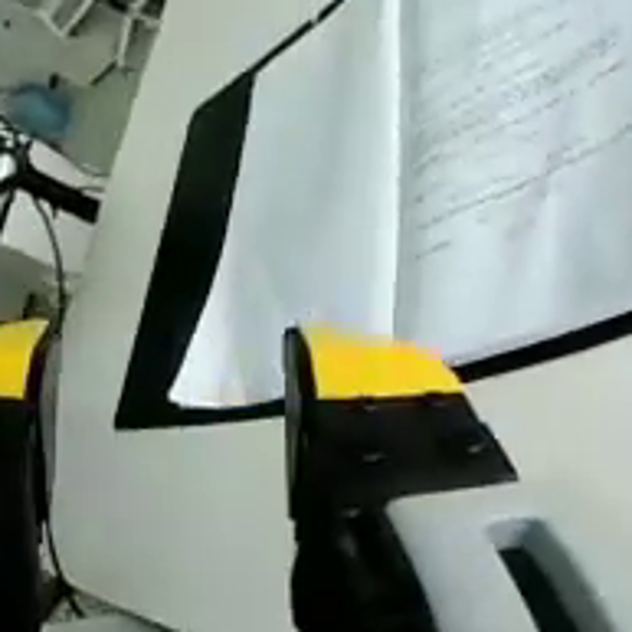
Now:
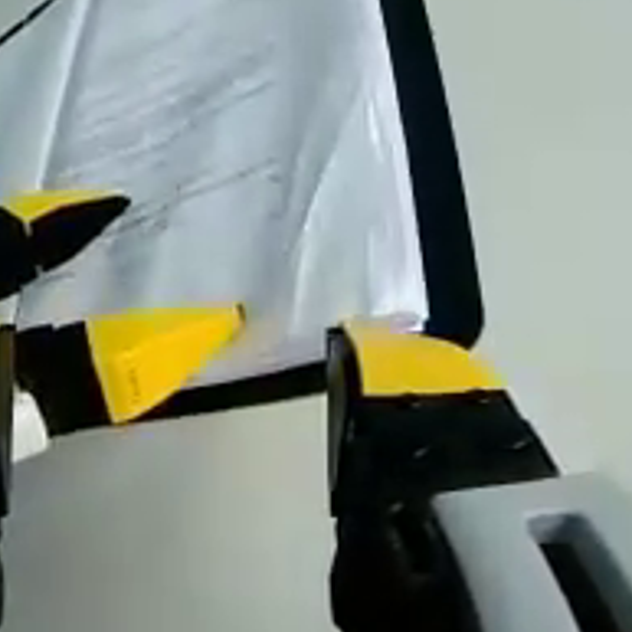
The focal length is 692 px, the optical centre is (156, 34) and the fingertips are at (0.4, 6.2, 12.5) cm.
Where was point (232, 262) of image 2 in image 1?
[618, 213]
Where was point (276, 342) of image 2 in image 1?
out of view
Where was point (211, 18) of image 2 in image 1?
[547, 3]
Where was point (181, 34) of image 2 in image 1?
[520, 20]
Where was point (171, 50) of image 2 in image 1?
[513, 35]
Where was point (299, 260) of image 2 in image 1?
out of view
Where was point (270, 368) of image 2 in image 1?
out of view
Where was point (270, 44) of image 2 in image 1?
[615, 23]
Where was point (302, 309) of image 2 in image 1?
out of view
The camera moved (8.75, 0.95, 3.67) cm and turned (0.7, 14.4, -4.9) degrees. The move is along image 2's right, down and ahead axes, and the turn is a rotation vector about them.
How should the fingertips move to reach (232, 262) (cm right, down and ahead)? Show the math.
Same point in image 1: (618, 213)
Lens distortion: too large to triangulate
Estimated depth ≈ 20.9 cm
Right of the camera ≈ 2.4 cm
Down from the camera ≈ 7.2 cm
From the fingertips = (right, down, depth) - fingertips = (2.4, 7.2, 20.9) - (0.4, 6.2, 12.5) = (2.0, 1.0, 8.4) cm
Between the fingers? no
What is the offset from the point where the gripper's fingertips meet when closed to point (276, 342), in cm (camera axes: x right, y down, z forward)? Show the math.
Same point in image 1: out of view, so can't triangulate
Estimated depth ≈ 17.9 cm
Right of the camera ≈ 3.4 cm
Down from the camera ≈ 8.7 cm
From the fingertips = (right, down, depth) - fingertips = (3.4, 8.7, 17.9) - (0.4, 6.2, 12.5) = (3.0, 2.5, 5.4) cm
Between the fingers? no
